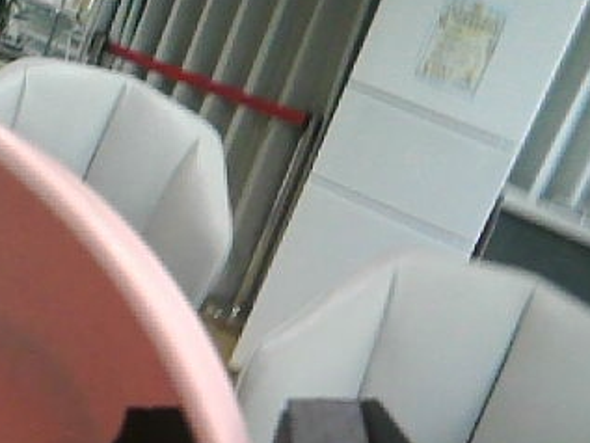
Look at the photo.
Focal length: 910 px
The camera's distance to the point at (484, 183) is greater than its distance to the point at (153, 151) by 5 feet.
Along the camera's viewing axis, the point at (155, 99) is 5 feet out.
The estimated depth of the point at (447, 38) from the camera is 10 feet.
Weighing the point at (38, 436) against the point at (352, 419) for camera distance, the nearer is the point at (352, 419).
The direct distance between the point at (38, 436) and the point at (447, 38) works out to 9 feet.
